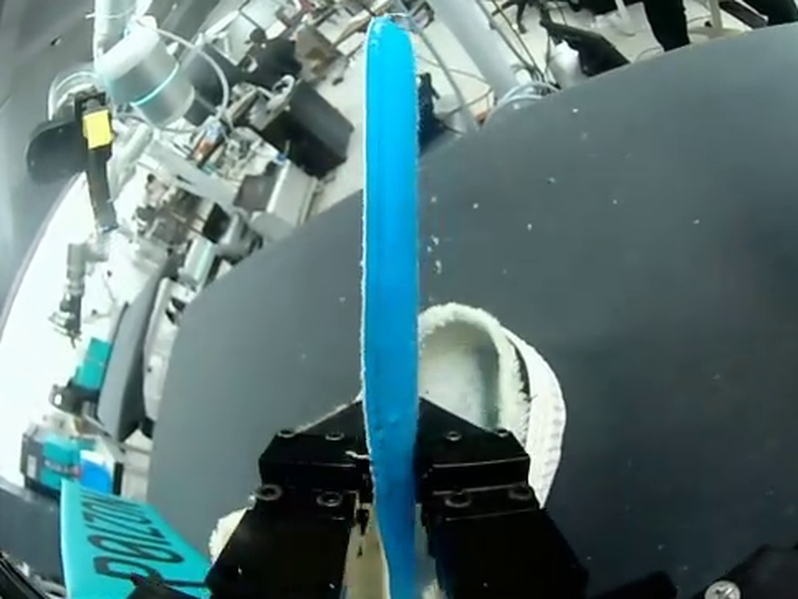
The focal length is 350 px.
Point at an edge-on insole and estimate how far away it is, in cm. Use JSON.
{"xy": [389, 253], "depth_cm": 7.2}
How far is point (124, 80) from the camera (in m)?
0.333
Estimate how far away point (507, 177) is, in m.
0.216
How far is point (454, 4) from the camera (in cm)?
65.8
